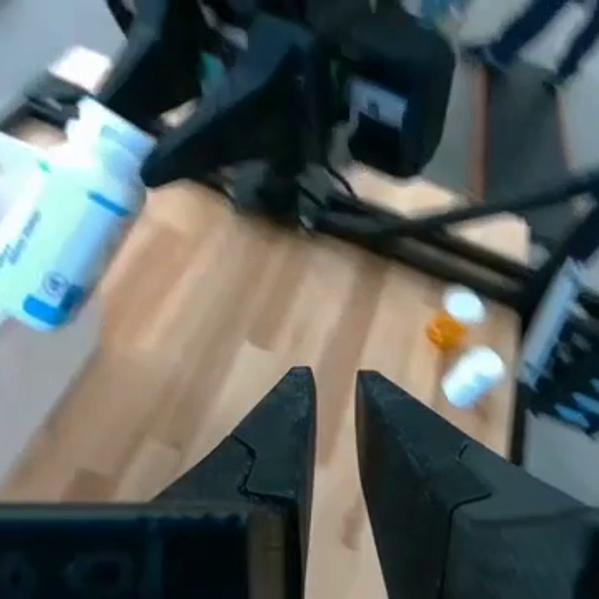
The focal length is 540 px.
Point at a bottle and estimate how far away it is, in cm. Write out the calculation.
Location: (64, 227)
Edge pixels: (10, 315), (126, 122)
Size in pixels = √((126 − 10)² + (315 − 122)²) = 225 px
Real size ≈ 8.5 cm
Distance = focal length × real size ÷ size in pixels = 540 × 8.5 ÷ 225 = 20.4 cm
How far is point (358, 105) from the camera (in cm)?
22.5
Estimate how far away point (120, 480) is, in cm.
49.9
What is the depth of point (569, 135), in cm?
259.2
